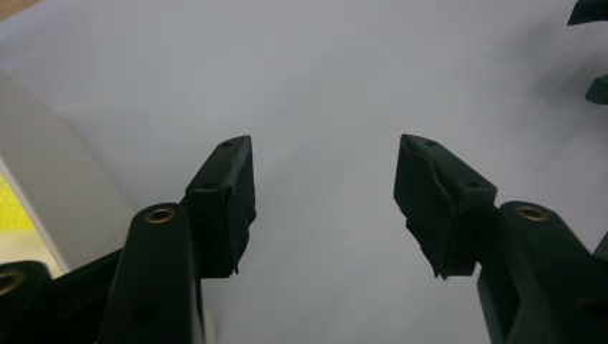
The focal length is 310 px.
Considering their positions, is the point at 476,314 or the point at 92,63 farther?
the point at 92,63

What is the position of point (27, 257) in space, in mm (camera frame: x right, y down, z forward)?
(-194, 60, 217)

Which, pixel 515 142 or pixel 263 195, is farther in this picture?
pixel 515 142

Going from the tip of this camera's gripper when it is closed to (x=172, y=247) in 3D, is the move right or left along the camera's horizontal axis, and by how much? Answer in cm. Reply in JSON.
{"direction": "left", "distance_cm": 3.2}

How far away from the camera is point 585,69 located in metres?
0.327

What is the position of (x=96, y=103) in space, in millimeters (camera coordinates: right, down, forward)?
(-176, -58, 262)

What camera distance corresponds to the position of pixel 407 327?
231 mm

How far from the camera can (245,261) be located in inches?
9.22

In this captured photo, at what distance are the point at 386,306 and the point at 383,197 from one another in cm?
8.5

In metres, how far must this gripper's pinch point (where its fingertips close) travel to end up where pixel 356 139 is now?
0.175

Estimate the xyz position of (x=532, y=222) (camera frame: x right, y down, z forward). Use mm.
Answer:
(50, 11, 68)

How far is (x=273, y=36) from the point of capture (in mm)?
302

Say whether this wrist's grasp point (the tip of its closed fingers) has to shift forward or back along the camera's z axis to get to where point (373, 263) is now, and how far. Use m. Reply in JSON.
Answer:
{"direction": "forward", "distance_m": 0.136}

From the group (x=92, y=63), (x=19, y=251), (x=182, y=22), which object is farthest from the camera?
(x=182, y=22)

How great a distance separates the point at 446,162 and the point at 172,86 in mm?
254

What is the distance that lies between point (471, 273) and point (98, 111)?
0.955 feet

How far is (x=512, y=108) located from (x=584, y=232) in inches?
5.00

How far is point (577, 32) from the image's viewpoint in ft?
1.129

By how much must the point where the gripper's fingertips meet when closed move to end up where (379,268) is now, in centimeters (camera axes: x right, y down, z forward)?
(5.4, 8.0, 13.5)

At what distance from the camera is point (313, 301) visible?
0.230 metres

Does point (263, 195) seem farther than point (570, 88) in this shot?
No

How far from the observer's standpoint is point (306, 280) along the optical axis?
234mm

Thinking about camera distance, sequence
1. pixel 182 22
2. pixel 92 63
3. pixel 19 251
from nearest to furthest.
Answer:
pixel 19 251, pixel 92 63, pixel 182 22

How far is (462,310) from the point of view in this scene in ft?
0.782

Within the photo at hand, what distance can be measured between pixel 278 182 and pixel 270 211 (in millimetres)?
25

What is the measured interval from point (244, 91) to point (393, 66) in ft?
0.483

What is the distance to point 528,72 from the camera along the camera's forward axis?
320 mm
